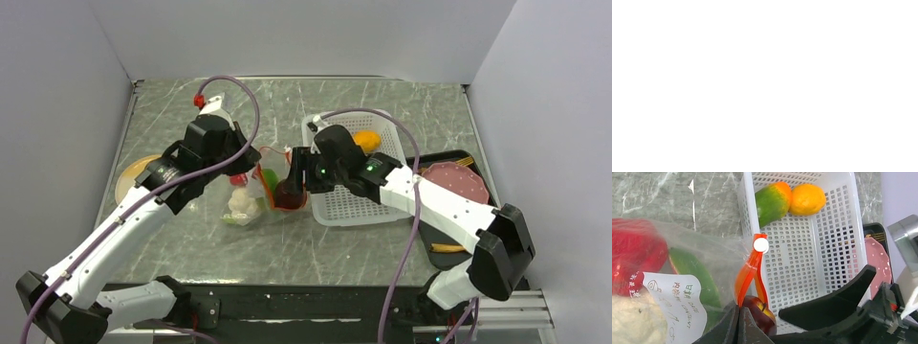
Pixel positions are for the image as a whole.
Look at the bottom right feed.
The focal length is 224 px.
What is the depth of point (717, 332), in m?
0.096
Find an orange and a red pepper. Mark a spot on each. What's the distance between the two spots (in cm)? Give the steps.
Orange: at (807, 198), depth ≈ 44.8 cm
Red pepper: at (625, 255), depth ≈ 25.4 cm
Offset across the image ≈ 29.5 cm
Depth offset = 44.8 − 25.4 = 19.4 cm
Total distance = √(offset across the image² + depth offset²) = √(29.5² + 19.4²) = 35.3 cm
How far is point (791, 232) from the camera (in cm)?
50.1
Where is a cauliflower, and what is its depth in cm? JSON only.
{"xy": [628, 318], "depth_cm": 27.2}
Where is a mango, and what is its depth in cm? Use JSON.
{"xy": [771, 201], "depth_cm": 39.9}
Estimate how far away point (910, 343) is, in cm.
17.9
